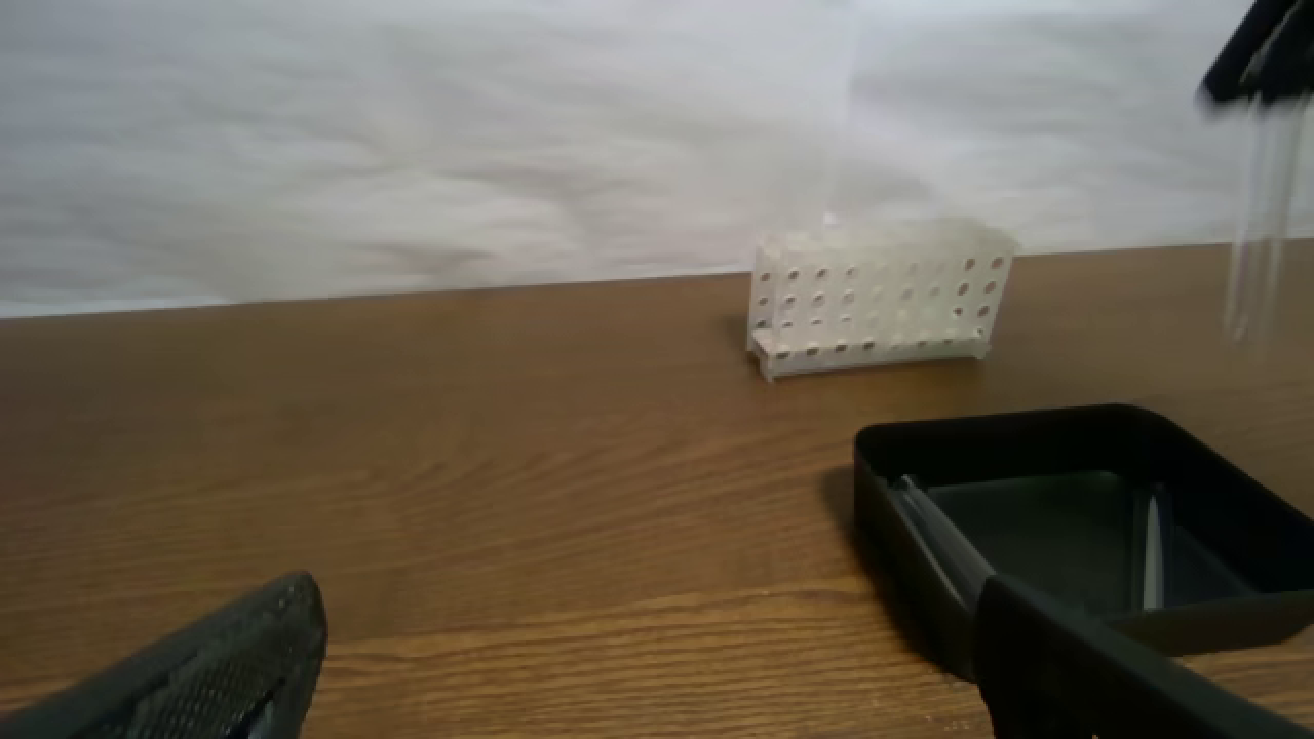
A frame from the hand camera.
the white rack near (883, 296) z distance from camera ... 46.6 centimeters
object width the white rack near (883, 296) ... 9.8 centimeters
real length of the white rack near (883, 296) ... 18.5 centimeters
